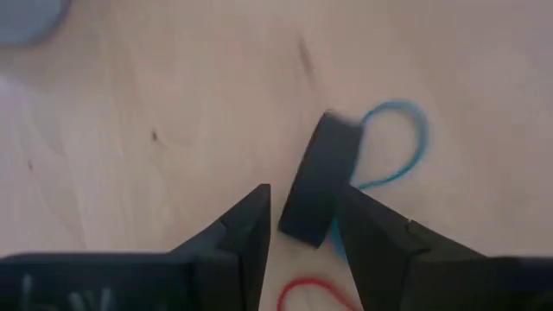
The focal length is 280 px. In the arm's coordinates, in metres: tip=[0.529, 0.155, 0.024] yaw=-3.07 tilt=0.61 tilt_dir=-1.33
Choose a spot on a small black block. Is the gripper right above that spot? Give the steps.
Small black block: at (320, 176)
Spot straight below the gripper: (304, 204)
Offset right in the picture ≈ 0.007 m
Offset up in the picture ≈ 0.012 m
Picture right, in the arm's axes = (cos(yaw), sin(yaw)) = (cos(-3.07), sin(-3.07)) = (-0.997, -0.072)
Picture up, in the arm's axes = (-sin(yaw), cos(yaw)) = (0.072, -0.997)
Move = offset right × picture right + offset up × picture up = 0.007 × (-0.997, -0.072) + 0.012 × (0.072, -0.997) = (-0.006, -0.012) m
Goal = tip + move = (0.529, 0.155) + (-0.006, -0.012) = (0.523, 0.143) m
Distance to move = √((-0.006)² + (-0.012)²) = 0.013 m
Lined up (within 0.02 m)? 0.013 < 0.02, so yes
